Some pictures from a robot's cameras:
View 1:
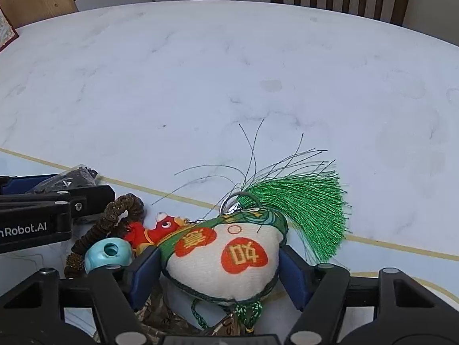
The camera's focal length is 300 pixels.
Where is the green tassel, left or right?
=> right
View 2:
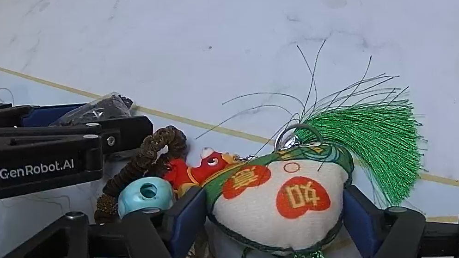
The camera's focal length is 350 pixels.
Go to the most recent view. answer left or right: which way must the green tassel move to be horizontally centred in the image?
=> left
